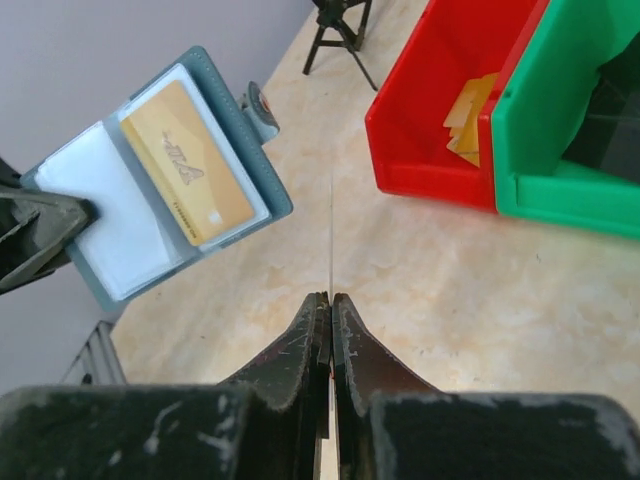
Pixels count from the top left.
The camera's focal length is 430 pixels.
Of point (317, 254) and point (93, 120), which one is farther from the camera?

Point (93, 120).

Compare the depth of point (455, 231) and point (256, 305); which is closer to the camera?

Point (455, 231).

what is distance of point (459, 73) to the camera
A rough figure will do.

39cm.

